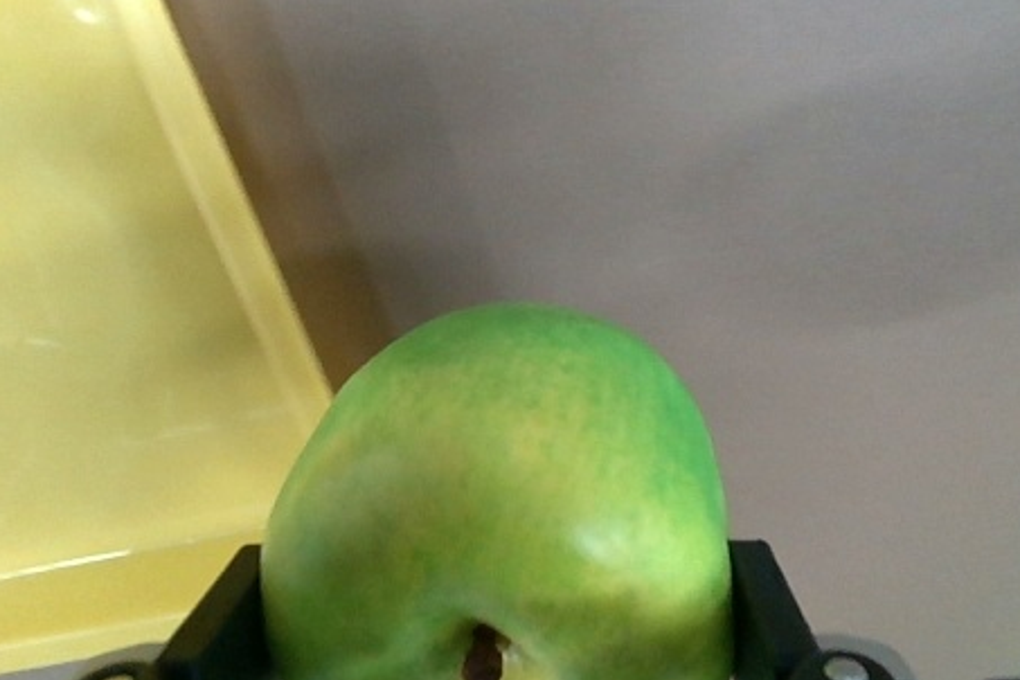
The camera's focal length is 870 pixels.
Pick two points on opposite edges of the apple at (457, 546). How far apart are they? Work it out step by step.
Actual span ≈ 7.3 cm
Edges: (264, 546), (728, 546)
Apparent span = 728 − 264 = 464 px
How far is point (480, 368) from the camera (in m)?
0.143
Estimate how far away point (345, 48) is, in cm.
26.8
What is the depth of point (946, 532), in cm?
33.7
